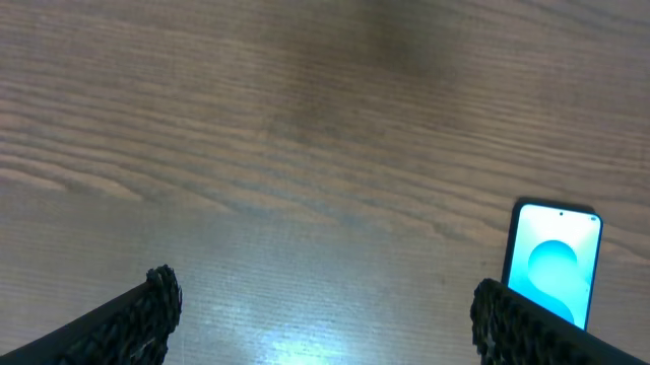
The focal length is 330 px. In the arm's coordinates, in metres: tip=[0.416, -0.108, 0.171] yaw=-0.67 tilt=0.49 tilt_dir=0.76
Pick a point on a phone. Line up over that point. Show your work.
Phone: pixel (556, 228)
Going straight down, the gripper lands at: (309, 230)
Error right in the picture ≈ 0.207 m
Error up in the picture ≈ 0.003 m
Picture right, in the arm's axes = (cos(yaw), sin(yaw)) = (cos(-0.67), sin(-0.67)) = (0.784, -0.621)
Picture up, in the arm's axes = (-sin(yaw), cos(yaw)) = (0.621, 0.784)
Move = error right * picture right + error up * picture up = 0.207 * (0.784, -0.621) + 0.003 * (0.621, 0.784) = (0.164, -0.126) m
Goal = tip + move = (0.416, -0.108) + (0.164, -0.126) = (0.580, -0.234) m
Length of the move = sqrt(0.164^2 + (-0.126)^2) = 0.207 m
Already lined up (within 0.02 m)? 0.207 >= 0.02, so no
